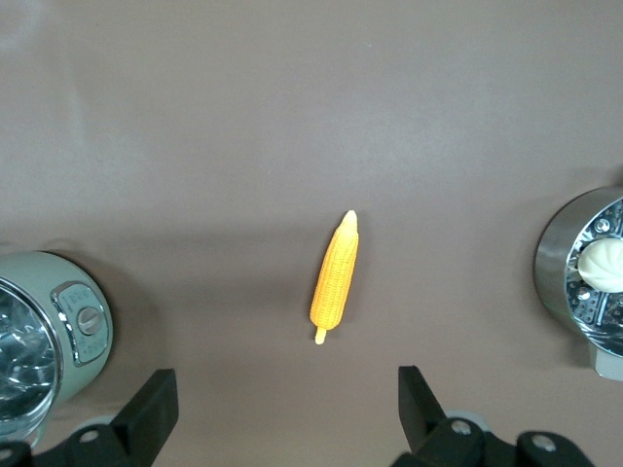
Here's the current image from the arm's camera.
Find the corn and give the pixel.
column 334, row 277
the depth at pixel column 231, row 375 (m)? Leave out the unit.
0.633
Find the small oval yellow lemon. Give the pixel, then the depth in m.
small oval yellow lemon not found
